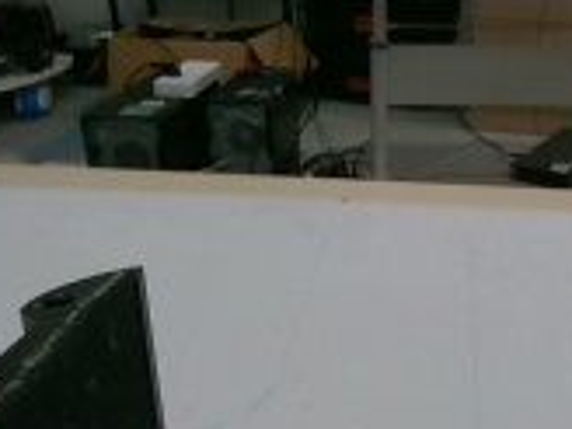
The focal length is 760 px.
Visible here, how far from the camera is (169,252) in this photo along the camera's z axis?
376mm

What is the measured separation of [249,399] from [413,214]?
17.2 cm

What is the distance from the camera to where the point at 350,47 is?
288.9 cm

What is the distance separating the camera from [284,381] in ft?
0.906

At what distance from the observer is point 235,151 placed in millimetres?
1831

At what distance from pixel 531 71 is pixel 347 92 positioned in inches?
45.86

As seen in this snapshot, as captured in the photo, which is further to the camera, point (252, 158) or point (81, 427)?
point (252, 158)

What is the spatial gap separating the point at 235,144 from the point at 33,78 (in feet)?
4.550

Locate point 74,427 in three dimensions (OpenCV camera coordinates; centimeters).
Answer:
(-2.0, 2.1, 7.8)

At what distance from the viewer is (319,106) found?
2.911m

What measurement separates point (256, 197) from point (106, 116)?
128.0cm

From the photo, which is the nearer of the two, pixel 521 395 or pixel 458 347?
pixel 521 395

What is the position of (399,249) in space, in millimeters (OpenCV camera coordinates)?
(56, 17, 366)

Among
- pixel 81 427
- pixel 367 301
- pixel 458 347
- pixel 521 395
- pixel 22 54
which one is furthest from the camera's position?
pixel 22 54

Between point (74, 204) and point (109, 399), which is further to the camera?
point (74, 204)

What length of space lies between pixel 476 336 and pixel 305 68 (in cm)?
265.6

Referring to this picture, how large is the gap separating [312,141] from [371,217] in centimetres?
218.5

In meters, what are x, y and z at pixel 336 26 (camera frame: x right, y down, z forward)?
(0.200, -0.697, 2.882)

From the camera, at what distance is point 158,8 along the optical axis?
3387 millimetres

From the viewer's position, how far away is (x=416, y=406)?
0.839 feet

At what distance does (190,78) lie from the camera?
181.5 cm

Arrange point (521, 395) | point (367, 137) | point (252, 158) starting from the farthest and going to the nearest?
point (367, 137) > point (252, 158) > point (521, 395)

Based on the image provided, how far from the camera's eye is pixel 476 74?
1879 mm
